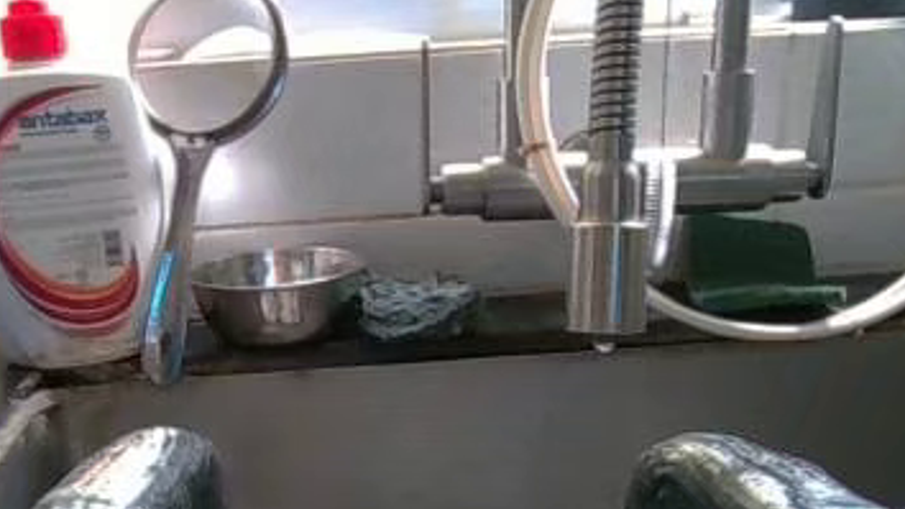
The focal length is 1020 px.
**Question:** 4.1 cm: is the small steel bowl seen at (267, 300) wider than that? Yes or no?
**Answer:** Yes

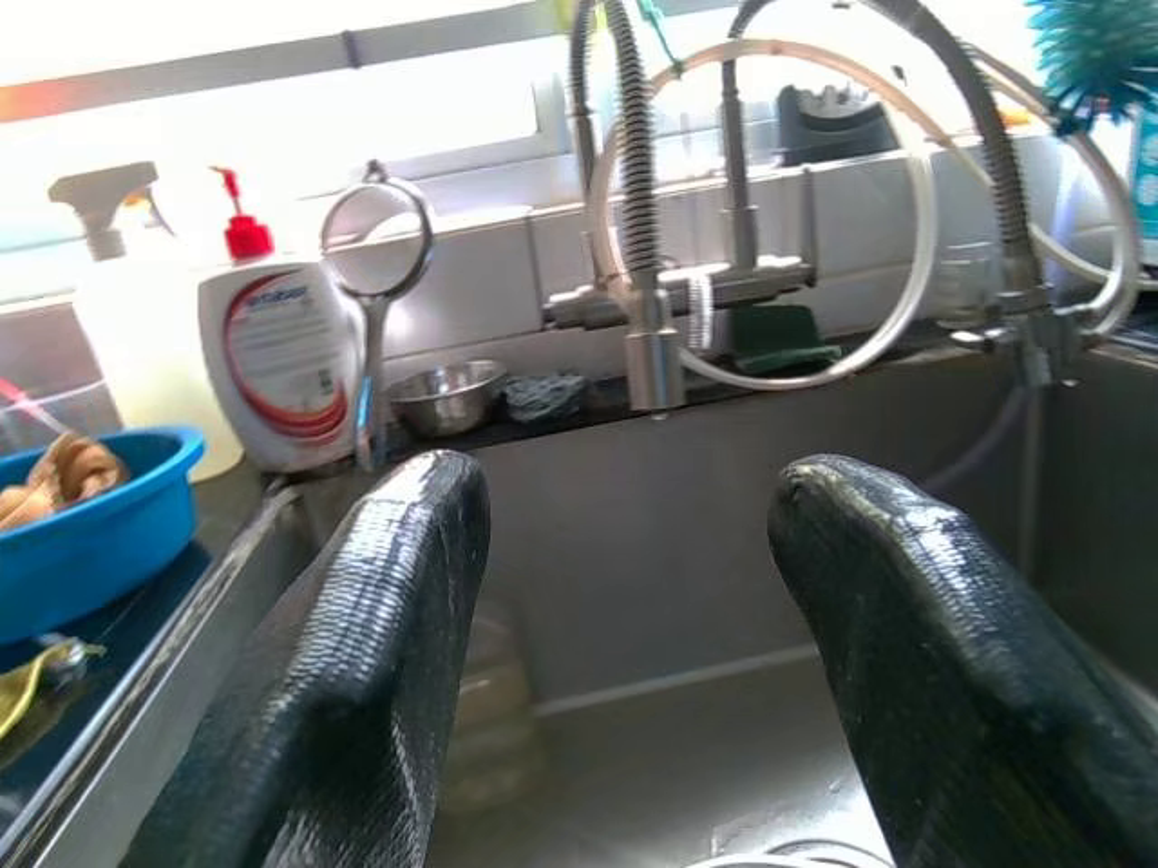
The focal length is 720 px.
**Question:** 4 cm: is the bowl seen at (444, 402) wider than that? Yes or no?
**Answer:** Yes

